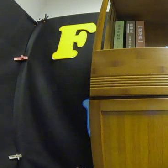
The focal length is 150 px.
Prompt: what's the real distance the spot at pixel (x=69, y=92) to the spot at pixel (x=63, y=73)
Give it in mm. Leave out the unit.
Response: 150

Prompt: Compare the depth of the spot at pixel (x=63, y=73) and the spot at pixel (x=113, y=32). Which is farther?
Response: spot at pixel (x=63, y=73)

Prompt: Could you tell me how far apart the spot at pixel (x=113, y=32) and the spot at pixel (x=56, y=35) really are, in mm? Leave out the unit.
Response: 537

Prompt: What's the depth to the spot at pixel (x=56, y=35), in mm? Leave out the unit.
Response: 1045

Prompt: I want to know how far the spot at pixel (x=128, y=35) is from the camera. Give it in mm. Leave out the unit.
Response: 633

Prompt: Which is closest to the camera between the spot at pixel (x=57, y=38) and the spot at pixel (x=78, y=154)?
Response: spot at pixel (x=78, y=154)

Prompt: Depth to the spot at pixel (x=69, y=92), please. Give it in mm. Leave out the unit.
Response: 903

